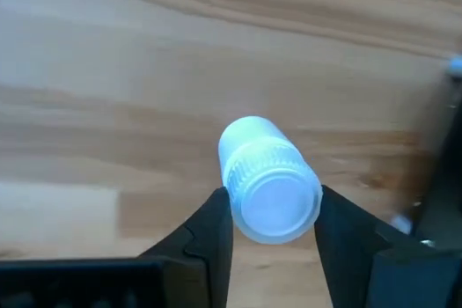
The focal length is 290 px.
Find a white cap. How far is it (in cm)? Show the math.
Location: (271, 181)
Edge pixels: (227, 190), (309, 167)
Apparent size = √((309 - 227)² + (190 - 167)²) = 85 px
Physical size ≈ 2.9 cm
Distance from the camera = focal length × physical size / apparent size = 290 × 2.9 / 85 = 9.9 cm
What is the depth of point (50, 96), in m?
0.145
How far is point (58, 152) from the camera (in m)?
0.155
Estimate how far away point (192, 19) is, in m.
0.142
